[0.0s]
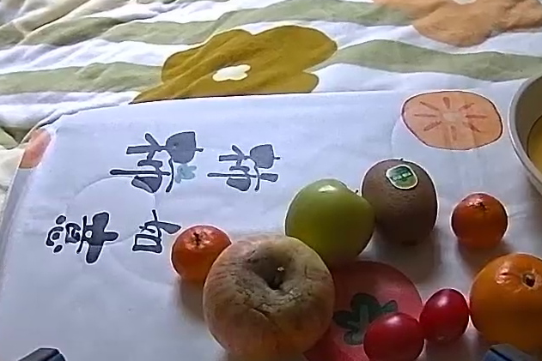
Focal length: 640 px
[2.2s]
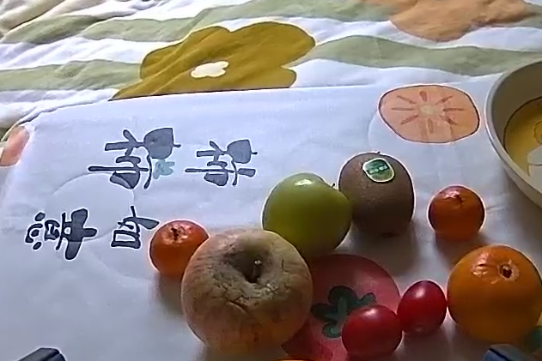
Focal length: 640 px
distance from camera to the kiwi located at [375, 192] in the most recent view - 40.2 cm
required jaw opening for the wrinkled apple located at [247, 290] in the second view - 7.0 cm
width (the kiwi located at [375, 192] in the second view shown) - 4.3 cm
